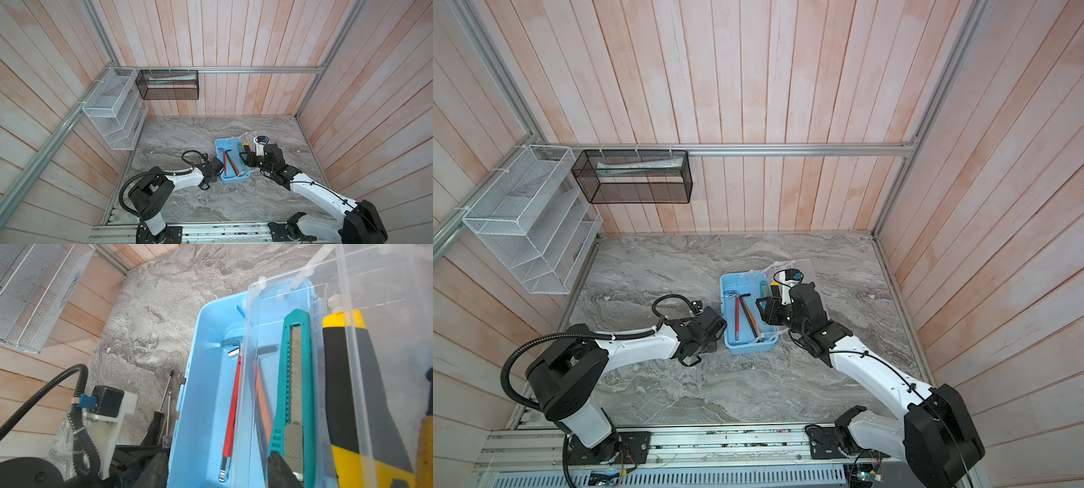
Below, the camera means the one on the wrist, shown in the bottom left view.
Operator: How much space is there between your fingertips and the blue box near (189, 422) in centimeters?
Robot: 16.1
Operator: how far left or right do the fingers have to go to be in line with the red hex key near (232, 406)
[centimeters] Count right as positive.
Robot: 2.8
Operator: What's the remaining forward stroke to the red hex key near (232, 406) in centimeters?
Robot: 14.7
